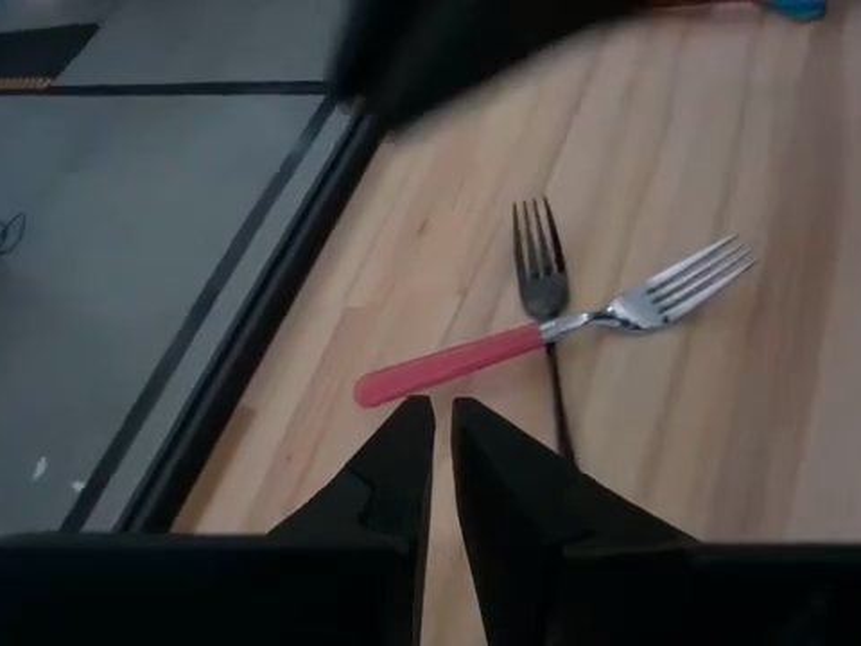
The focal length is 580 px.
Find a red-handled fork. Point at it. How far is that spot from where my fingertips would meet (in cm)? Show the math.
Where the fingertips would meet: at (452, 430), depth ≈ 11.0 cm
Red-handled fork: at (648, 307), depth ≈ 28.1 cm
Forward = object depth − fingertip depth = 28.1 − 11.0 = 17.1 cm
Right of the fingertips ≈ 11.1 cm
Down from the fingertips ≈ -2.9 cm
Total distance = √(forward² + right² + down²) = √(17.1² + 11.1² + (-2.9)²) = 20.6 cm
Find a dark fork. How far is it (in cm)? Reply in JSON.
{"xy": [540, 261], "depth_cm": 31.6}
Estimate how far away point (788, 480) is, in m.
0.225
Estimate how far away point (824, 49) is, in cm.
32.0
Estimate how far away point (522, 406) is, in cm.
28.0
